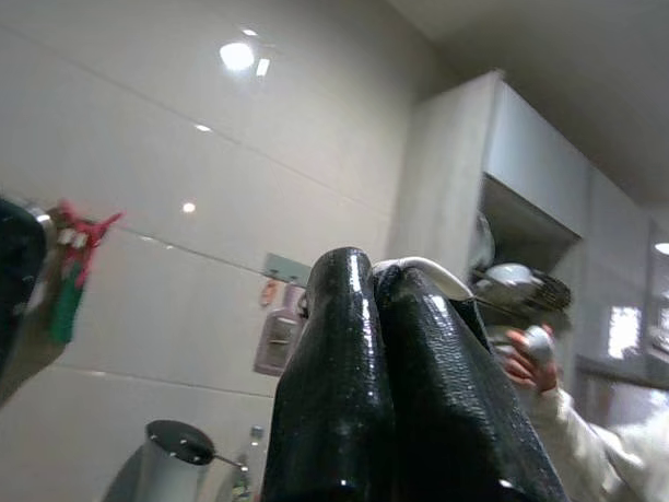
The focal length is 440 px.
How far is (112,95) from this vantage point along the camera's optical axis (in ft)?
2.71

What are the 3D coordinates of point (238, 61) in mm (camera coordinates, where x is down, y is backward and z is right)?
(-413, -957, -209)

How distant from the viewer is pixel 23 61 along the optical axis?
788 millimetres

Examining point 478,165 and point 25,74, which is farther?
point 478,165

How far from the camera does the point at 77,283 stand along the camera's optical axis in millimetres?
754

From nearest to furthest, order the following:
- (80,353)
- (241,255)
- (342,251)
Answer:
(342,251)
(80,353)
(241,255)

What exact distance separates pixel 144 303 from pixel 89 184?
0.24m

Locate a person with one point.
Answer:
(533, 364)

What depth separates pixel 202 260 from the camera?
2.959ft

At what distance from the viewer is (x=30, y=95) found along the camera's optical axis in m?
0.79

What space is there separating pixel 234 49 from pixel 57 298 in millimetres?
610

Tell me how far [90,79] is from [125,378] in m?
0.56

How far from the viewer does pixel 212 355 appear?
909mm

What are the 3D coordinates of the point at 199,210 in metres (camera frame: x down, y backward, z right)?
(-0.082, -0.901, -0.275)

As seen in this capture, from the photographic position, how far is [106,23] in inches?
32.62

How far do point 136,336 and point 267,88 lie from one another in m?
0.60

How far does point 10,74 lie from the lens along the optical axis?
0.78 meters

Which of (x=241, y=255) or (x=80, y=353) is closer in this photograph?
(x=80, y=353)
